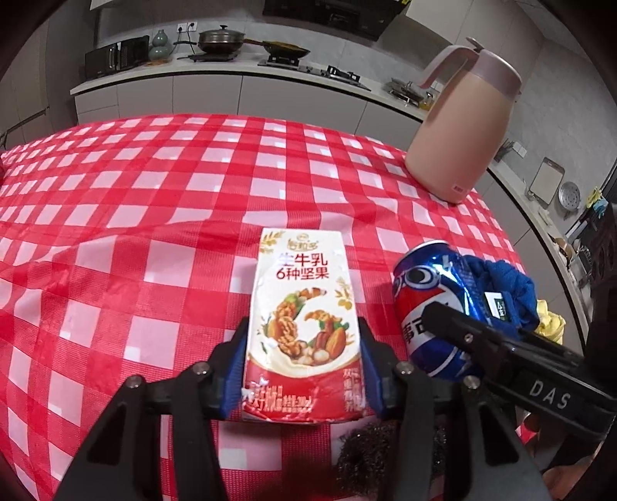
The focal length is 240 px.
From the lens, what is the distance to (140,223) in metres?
0.164

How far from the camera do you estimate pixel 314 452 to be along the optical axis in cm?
10.3

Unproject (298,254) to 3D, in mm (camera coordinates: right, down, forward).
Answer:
(-2, -4, 128)

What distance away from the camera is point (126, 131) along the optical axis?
0.249 metres

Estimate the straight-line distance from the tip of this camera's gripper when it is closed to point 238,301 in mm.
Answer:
45

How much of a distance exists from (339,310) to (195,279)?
9.9 cm

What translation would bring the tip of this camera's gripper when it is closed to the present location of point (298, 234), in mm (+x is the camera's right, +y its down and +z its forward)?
(-1, -51, 8)

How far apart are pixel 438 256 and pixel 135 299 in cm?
20.6

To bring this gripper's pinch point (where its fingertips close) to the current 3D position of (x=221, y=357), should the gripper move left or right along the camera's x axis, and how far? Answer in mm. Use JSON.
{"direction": "left", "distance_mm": 30}

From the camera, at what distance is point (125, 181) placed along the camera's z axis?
0.188 meters

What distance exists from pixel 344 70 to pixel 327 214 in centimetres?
194.8

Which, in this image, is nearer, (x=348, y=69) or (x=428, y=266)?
(x=428, y=266)

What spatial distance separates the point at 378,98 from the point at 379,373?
5.355 feet

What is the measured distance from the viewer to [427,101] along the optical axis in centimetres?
148.3

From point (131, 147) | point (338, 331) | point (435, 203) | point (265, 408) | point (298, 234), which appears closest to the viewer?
point (265, 408)

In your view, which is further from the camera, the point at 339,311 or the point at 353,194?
the point at 353,194

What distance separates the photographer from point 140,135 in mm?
247

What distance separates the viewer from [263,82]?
1056 mm

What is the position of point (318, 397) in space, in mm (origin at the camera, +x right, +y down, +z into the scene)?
(7, 55, 85)

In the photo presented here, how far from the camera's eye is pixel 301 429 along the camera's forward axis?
4.33 inches

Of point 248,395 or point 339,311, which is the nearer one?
point 248,395

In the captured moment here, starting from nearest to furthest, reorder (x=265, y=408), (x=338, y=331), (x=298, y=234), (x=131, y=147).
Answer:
(x=265, y=408) < (x=338, y=331) < (x=298, y=234) < (x=131, y=147)

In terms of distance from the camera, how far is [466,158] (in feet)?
0.832

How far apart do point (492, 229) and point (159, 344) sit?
503 millimetres

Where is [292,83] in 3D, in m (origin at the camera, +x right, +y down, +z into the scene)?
(-0.048, -1.036, 1.077)

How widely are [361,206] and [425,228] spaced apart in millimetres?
92

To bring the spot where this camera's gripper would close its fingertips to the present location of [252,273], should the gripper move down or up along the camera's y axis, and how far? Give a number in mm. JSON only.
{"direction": "up", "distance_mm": 27}
